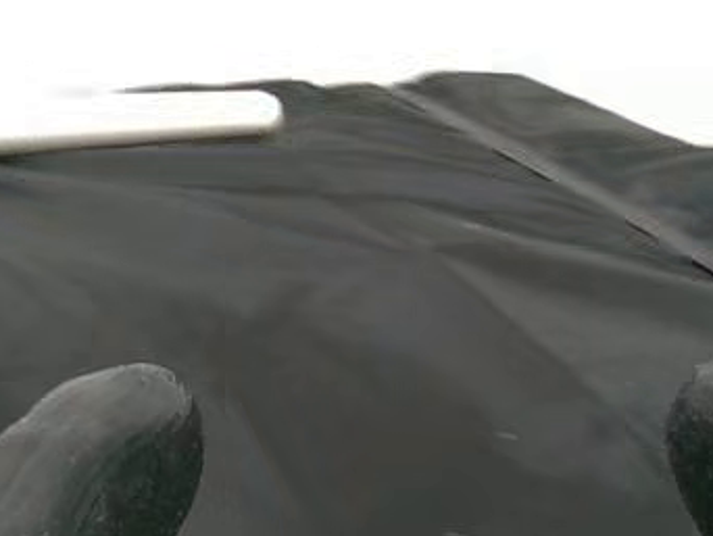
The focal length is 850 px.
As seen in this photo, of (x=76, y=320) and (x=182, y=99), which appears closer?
(x=76, y=320)

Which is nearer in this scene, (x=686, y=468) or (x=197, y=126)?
(x=686, y=468)

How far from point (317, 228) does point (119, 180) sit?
0.113 meters

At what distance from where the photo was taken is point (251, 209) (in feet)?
1.380

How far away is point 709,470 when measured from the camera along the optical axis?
89 millimetres

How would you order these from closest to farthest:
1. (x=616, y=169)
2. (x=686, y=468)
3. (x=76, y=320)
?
(x=686, y=468) → (x=76, y=320) → (x=616, y=169)

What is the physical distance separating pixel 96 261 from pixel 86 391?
0.960ft

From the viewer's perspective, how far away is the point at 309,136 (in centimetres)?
51.8

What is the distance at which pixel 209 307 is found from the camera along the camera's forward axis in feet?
1.091

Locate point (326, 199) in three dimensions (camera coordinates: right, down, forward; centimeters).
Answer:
(-1.5, -3.4, 43.5)

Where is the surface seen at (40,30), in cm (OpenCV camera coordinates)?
(-18.8, -14.0, 52.4)

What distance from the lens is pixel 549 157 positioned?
0.509 metres

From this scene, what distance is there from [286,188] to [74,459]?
0.378 m

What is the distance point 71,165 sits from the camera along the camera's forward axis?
0.455 meters

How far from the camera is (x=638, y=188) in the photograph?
1.535ft

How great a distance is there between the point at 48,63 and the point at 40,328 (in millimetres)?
270

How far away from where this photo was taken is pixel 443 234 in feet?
1.313

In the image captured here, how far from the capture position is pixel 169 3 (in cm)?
55.2

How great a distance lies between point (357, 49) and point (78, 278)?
1.099 ft

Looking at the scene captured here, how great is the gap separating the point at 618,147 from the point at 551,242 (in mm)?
162

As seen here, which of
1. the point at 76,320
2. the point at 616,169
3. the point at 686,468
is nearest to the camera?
the point at 686,468

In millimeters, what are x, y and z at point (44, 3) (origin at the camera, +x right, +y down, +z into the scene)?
(-183, -154, 519)
